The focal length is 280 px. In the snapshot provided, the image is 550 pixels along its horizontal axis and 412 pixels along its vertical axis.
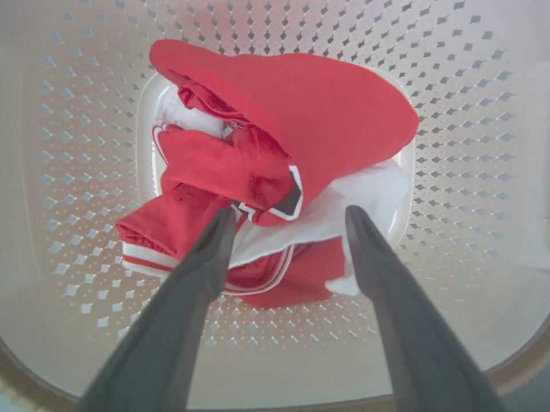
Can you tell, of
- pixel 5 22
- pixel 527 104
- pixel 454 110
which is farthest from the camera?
pixel 454 110

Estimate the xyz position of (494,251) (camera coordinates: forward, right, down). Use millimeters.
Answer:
(180, 149, 31)

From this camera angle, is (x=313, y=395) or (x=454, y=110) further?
(x=454, y=110)

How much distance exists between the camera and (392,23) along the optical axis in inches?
7.08

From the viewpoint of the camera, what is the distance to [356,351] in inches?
7.00

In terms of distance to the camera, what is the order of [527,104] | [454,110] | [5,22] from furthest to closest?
1. [454,110]
2. [527,104]
3. [5,22]

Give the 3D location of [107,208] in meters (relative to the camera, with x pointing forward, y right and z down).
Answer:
(0.206, -0.117, 0.001)

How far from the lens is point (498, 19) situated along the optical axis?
5.75 inches

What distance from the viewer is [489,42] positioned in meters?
0.160

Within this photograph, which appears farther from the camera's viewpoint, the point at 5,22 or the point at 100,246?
the point at 100,246

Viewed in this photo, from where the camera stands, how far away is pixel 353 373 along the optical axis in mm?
159

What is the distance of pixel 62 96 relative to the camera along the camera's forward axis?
16.4 centimetres

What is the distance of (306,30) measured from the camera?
198mm

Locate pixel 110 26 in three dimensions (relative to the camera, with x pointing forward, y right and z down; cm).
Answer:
(16.9, -9.8, -10.7)

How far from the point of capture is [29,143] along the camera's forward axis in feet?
0.488

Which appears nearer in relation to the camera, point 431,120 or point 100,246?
point 100,246

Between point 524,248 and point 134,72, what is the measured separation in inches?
11.26

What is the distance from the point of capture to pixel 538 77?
0.146 m

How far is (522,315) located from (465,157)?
11.8 centimetres

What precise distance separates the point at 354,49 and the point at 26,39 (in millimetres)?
203

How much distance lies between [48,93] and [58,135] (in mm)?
23

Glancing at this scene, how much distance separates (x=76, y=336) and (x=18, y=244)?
2.20 inches
